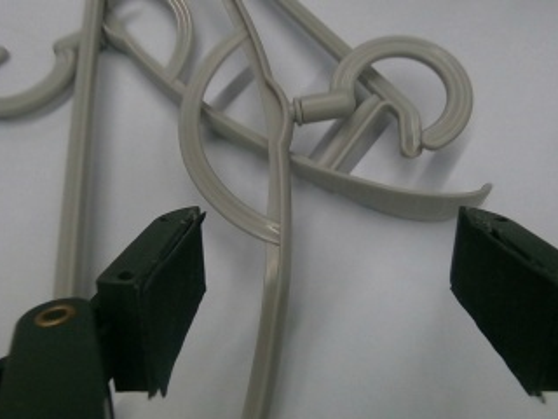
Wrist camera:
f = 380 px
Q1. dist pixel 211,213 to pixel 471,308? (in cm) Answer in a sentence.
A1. The Euclidean distance from pixel 211,213 to pixel 471,308 measures 11.9cm.

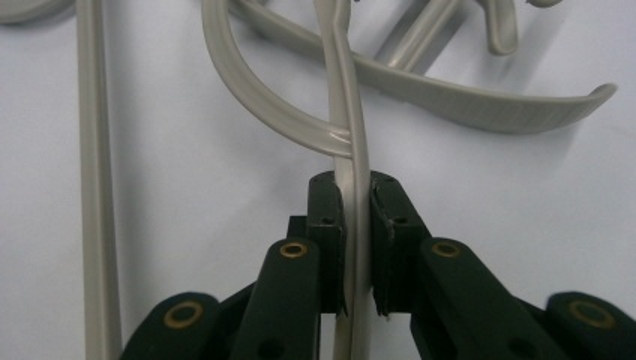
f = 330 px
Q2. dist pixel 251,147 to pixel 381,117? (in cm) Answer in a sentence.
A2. The Euclidean distance from pixel 251,147 to pixel 381,117 measures 5.4cm.

